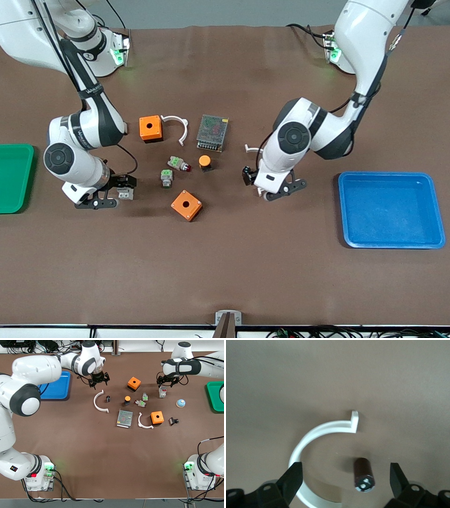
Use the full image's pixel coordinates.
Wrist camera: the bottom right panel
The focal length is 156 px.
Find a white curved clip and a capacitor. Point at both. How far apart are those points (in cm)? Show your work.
White curved clip: pixel (320, 430), depth ≈ 21.9 cm
Capacitor: pixel (363, 475), depth ≈ 21.7 cm
Gap in the image plane ≈ 8.7 cm
Depth gap = 21.9 − 21.7 = 0.2 cm
Distance = √(gap in the image plane² + depth gap²) = √(8.7² + 0.2²) = 8.7 cm
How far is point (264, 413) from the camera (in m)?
0.23
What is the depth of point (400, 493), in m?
0.10
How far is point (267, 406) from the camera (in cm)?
23.0
